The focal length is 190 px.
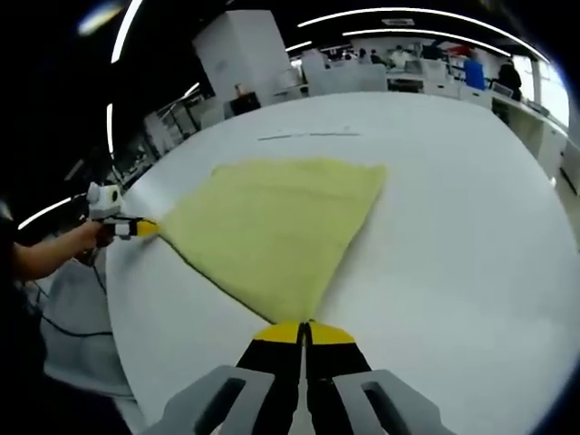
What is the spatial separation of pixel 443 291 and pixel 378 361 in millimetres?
71

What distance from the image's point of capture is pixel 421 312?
108mm

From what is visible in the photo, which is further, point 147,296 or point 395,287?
point 147,296

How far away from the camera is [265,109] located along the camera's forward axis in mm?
959

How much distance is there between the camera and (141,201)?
0.542 meters

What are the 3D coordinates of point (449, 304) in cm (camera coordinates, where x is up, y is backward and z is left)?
(-5.4, -10.2, -11.0)

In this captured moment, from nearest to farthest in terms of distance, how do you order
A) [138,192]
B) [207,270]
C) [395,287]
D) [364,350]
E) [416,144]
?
[364,350] < [395,287] < [207,270] < [416,144] < [138,192]

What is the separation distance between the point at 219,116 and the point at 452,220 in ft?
6.092

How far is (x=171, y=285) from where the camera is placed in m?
0.196

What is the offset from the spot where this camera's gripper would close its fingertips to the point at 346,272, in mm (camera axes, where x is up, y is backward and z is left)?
(23, -22, -26)

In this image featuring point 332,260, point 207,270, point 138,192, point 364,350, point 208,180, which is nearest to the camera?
point 364,350

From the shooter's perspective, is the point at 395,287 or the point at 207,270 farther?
the point at 207,270

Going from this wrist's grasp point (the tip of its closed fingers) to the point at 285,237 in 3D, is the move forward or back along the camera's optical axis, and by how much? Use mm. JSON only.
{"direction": "forward", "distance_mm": 57}

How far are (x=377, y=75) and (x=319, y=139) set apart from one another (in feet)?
2.442

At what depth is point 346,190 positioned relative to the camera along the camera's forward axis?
0.206 m

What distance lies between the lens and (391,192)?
198mm

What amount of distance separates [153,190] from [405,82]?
364.6cm

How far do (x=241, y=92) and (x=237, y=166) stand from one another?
9.077ft

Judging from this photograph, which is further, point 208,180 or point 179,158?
point 179,158

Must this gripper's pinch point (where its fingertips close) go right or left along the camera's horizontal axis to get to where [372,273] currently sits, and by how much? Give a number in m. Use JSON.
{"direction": "right", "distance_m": 0.047}

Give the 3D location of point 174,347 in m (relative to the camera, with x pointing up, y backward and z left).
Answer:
(-0.116, -0.137, 0.126)

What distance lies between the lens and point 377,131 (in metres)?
0.324

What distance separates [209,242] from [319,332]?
184 mm

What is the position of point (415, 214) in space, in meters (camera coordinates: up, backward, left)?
(0.018, -0.167, -0.116)

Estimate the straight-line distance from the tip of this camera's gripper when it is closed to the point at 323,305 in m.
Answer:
0.010

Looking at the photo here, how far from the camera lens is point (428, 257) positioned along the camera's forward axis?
0.134m

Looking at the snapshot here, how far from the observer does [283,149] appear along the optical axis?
37.1 cm
